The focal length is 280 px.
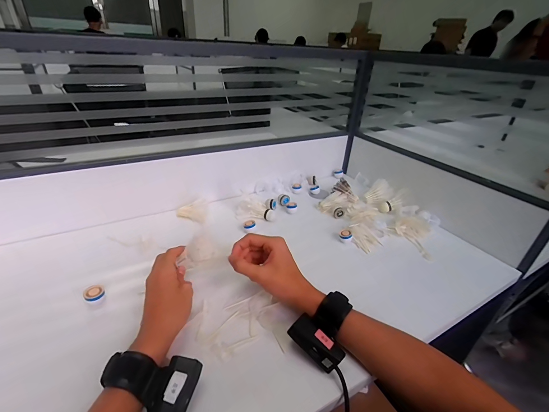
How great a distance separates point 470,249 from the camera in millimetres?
578

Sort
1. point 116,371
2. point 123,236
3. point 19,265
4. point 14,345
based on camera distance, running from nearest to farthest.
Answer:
1. point 116,371
2. point 14,345
3. point 19,265
4. point 123,236

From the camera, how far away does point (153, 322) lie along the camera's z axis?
1.115 feet

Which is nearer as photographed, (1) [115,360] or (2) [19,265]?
(1) [115,360]

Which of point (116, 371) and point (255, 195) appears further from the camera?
point (255, 195)

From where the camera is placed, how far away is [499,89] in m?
0.486

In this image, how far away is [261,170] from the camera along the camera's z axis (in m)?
0.766

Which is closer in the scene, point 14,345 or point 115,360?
point 115,360

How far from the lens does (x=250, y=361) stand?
35.1 centimetres

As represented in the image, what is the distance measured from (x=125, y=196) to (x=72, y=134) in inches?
8.17

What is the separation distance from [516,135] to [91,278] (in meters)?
0.793

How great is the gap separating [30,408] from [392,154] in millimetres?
827

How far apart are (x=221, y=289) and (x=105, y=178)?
43.0cm

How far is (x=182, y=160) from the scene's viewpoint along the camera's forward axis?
0.692 metres

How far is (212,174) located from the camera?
713mm

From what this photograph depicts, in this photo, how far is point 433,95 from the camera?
70.5 cm

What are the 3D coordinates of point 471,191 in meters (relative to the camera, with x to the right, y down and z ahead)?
(0.413, -0.030, 0.582)

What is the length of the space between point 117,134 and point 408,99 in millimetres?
820

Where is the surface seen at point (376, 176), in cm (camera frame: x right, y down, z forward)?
(30.5, -8.7, 82.3)

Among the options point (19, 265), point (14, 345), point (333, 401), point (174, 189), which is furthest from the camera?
point (174, 189)

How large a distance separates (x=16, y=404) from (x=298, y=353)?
0.355 metres

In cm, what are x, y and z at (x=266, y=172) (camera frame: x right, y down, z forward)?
(-2.2, -9.4, 77.1)

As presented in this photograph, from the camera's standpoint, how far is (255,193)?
0.744m
